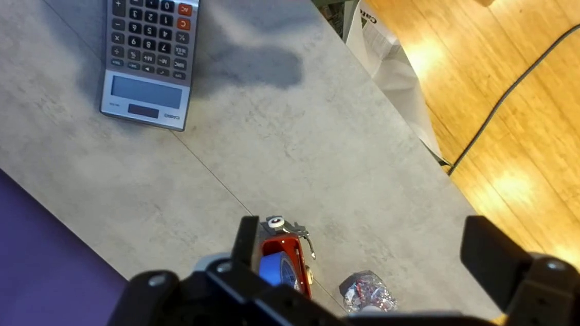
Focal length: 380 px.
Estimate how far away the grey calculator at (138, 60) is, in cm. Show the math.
Real size: about 9.9 cm
Edges: (106, 57), (192, 65)
Size in pixels = sqrt((192 - 106)^2 + (65 - 57)^2) = 86 px
Depth = focal length * real size / size in pixels = 380 * 9.9 / 86 = 43.7 cm
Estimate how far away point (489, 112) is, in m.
1.179
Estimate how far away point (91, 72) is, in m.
0.457
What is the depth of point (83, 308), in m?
0.527
